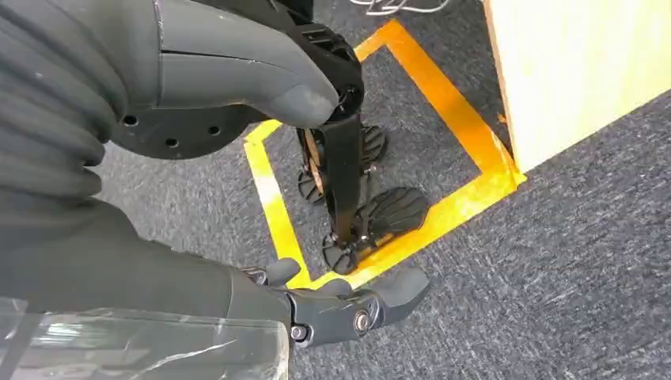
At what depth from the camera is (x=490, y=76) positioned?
70.9cm

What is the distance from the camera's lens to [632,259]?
1.635ft

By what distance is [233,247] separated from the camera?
34.84 inches

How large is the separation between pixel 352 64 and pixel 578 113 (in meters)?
0.400

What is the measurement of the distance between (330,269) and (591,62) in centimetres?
56.2

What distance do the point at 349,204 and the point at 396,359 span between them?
29.1 cm

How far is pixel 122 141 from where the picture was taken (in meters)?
0.255

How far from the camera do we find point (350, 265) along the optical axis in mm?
691

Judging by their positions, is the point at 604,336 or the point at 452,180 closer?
the point at 604,336

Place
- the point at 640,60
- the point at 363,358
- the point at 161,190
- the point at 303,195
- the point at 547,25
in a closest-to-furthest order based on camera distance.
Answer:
the point at 547,25, the point at 640,60, the point at 363,358, the point at 303,195, the point at 161,190

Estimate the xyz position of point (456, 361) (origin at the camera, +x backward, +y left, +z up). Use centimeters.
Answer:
(-55.1, -19.6, -27.3)

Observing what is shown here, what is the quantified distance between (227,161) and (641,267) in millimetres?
946

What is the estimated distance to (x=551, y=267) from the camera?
0.537 meters

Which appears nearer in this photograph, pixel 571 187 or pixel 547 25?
pixel 547 25

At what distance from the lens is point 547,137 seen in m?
0.543

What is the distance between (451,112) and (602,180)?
29.6 cm

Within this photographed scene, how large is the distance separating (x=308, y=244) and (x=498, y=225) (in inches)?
15.77

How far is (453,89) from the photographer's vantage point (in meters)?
0.738

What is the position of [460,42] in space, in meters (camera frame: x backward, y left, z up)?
(-0.772, -0.284, 0.341)

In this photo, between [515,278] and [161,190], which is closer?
[515,278]

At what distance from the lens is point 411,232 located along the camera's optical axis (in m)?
0.668

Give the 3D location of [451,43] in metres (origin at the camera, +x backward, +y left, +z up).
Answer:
(-0.781, -0.266, 0.341)

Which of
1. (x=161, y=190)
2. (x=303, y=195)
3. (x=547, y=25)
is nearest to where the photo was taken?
(x=547, y=25)
